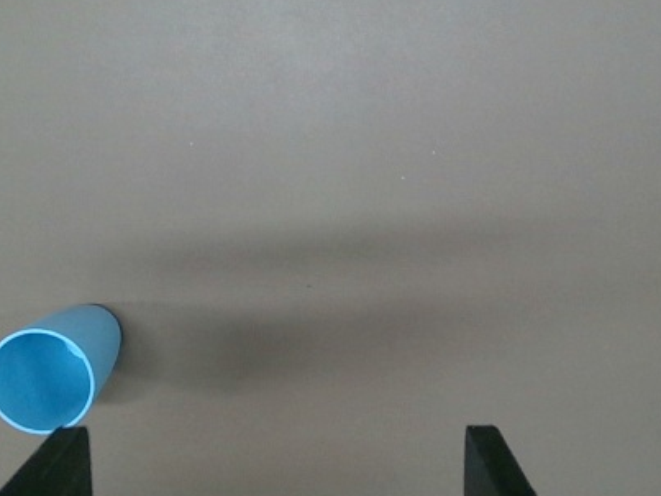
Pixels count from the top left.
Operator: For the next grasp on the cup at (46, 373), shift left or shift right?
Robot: Confirmed: left.
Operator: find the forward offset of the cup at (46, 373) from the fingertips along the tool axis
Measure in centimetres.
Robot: About 34 centimetres along the axis.
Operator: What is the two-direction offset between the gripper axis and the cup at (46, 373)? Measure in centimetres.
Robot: You'd move 21 centimetres to the left and 11 centimetres down.
